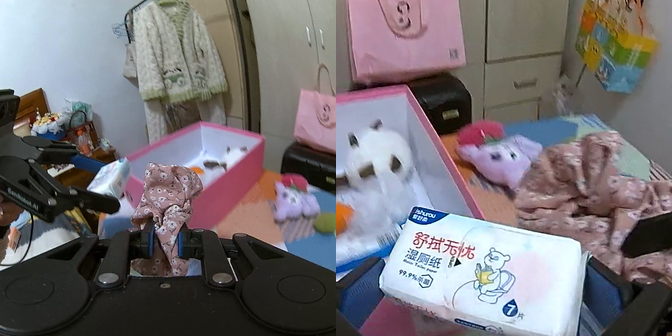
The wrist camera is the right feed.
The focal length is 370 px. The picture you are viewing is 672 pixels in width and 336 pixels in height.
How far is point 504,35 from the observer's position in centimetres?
121.6

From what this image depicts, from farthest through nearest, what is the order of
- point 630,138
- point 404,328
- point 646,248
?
point 630,138
point 404,328
point 646,248

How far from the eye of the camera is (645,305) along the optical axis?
0.275 feet

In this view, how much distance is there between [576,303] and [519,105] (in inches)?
52.71

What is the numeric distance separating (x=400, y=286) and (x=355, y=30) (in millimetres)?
909

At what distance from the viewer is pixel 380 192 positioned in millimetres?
361

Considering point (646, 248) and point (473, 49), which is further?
point (473, 49)

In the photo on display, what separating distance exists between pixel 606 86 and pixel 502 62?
0.410 meters

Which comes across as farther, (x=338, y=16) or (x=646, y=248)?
(x=338, y=16)

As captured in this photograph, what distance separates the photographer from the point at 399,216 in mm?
366

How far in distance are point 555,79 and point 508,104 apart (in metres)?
0.223

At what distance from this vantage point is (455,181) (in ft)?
1.026

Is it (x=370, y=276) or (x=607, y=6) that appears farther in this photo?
(x=607, y=6)

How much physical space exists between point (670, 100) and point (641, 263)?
36.01 inches

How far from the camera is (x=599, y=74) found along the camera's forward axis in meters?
1.057

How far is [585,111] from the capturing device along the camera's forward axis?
4.458ft

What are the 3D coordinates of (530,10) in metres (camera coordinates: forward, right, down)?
(1.207, 0.099, -0.551)

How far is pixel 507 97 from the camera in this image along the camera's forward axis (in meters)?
1.373

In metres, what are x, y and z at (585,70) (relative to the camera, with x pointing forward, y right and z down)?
(1.302, 0.304, -0.359)

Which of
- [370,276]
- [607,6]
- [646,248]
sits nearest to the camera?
[370,276]

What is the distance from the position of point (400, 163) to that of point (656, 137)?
86.0cm

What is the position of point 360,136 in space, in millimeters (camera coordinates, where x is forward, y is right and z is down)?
(410, -168, -38)

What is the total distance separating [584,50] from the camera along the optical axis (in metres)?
1.123
